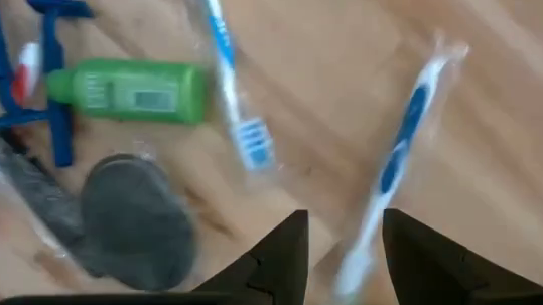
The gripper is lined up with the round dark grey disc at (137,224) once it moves 130 mm left and 55 mm down.
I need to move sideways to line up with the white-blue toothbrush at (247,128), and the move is 58 mm left.
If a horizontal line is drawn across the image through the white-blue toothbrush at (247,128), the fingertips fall below it.
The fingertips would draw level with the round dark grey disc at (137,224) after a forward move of 88 mm.
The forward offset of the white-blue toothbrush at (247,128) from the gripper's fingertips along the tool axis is 111 mm.
